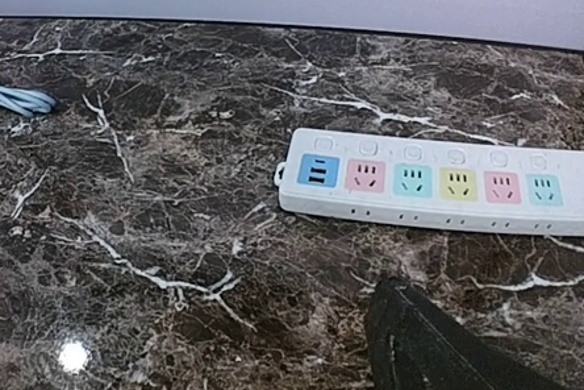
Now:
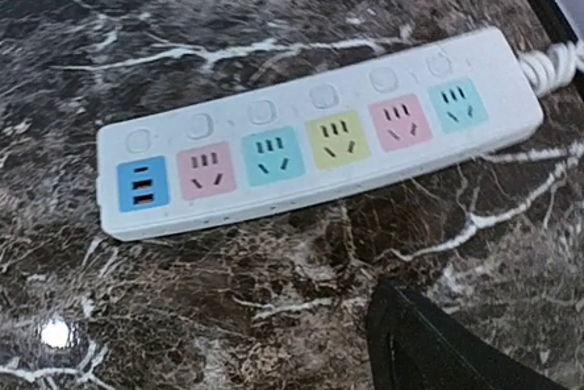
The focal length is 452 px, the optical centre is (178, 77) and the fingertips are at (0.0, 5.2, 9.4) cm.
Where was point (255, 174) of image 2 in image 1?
[398, 188]
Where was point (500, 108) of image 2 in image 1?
[572, 201]
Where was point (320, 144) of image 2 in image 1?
[446, 183]
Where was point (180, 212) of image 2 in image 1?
[340, 195]
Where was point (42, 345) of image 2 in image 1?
[185, 264]
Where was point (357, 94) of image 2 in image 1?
[478, 162]
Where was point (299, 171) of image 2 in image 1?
[428, 195]
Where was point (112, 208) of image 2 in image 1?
[291, 179]
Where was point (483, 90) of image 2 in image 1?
[563, 186]
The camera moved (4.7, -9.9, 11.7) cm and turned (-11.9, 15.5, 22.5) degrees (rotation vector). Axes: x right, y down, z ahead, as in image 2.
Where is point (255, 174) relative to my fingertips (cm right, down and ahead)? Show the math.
Match in image 1: (398, 188)
Lens distortion: significant, but it mostly cancels in the depth
With the camera's turn undone = (398, 188) rotated by (11.9, -15.5, -22.5) degrees = (267, 28)
Shift in y = 28 − 174 = -146 px
Pixels from centre = 28 − 77 = -49 px
Depth = (focal length × move down − pixels from centre × move ahead) ÷ shift = (452 × (-9.9) − (-49) × 11.7) ÷ (-146) = (-4474.8 − (-573.3)) ÷ (-146) = -3901.5 ÷ (-146) = 26.7 cm
Right of the camera ≈ 4.7 cm
Down from the camera ≈ 5.9 cm
From the fingertips = (right, down, depth) − fingertips = (4.7, 5.9, 26.7) − (0.0, 5.2, 9.4) = (4.7, 0.7, 17.3) cm
Between the fingers? no
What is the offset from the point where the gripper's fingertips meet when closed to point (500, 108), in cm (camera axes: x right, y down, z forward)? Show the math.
Match in image 1: (572, 201)
Lens distortion: too large to triangulate
Estimated depth ≈ 23.8 cm
Right of the camera ≈ 20.6 cm
Down from the camera ≈ 2.0 cm
From the fingertips = (right, down, depth) − fingertips = (20.6, 2.0, 23.8) − (0.0, 5.2, 9.4) = (20.6, -3.2, 14.4) cm
Between the fingers? no
